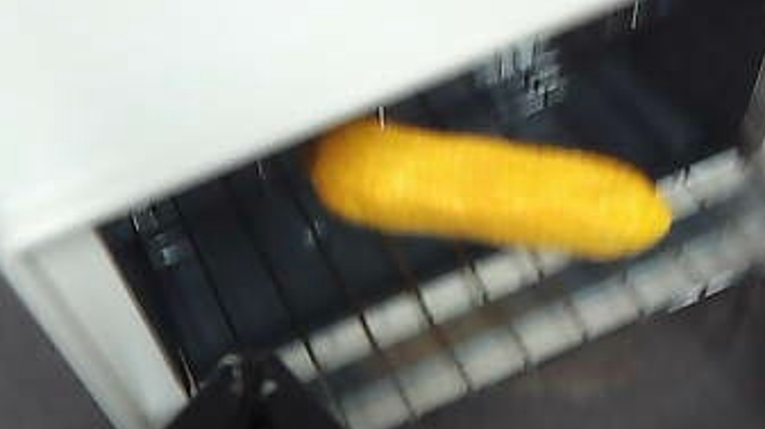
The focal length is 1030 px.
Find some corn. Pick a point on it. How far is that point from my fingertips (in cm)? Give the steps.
Where the fingertips would meet: pixel (261, 428), depth ≈ 12.3 cm
Corn: pixel (396, 178), depth ≈ 36.0 cm
Forward = object depth - fingertip depth = 36.0 - 12.3 = 23.7 cm
Right of the fingertips ≈ 4.9 cm
Down from the fingertips ≈ -3.1 cm
Total distance = sqrt(forward^2 + right^2 + down^2) = sqrt(23.7^2 + 4.9^2 + (-3.1)^2) = 24.4 cm
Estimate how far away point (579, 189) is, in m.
0.365
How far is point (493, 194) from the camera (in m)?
0.362
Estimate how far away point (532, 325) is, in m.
0.447
